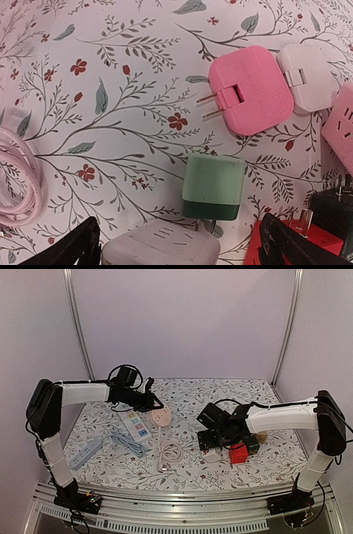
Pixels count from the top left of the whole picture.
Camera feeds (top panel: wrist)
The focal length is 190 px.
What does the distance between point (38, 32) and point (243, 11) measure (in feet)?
0.74

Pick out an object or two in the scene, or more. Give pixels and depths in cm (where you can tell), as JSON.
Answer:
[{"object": "green plug cube", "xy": [212, 185], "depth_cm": 12.0}, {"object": "flat pink plug", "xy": [251, 91], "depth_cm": 13.1}, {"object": "white socket block", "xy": [161, 249]}]

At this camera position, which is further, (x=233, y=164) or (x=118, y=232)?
(x=118, y=232)

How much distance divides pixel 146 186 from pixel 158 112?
0.06m

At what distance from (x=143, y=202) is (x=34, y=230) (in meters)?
0.13

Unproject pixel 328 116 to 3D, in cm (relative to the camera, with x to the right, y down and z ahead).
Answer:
(15.5, -1.5, 15.0)

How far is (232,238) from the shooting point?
14.2 cm

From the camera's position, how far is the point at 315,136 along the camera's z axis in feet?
0.49

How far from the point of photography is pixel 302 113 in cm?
14.9

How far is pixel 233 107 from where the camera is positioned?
0.440 feet

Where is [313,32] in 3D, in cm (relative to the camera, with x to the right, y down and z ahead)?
(15.7, -11.5, 15.6)

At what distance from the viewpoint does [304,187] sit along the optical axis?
0.476 feet

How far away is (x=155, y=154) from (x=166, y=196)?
35mm

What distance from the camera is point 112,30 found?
0.504ft

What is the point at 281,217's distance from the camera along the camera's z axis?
143mm

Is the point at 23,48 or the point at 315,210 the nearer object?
the point at 315,210

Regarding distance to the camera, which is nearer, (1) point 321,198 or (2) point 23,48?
(1) point 321,198

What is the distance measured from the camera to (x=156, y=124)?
0.15 m
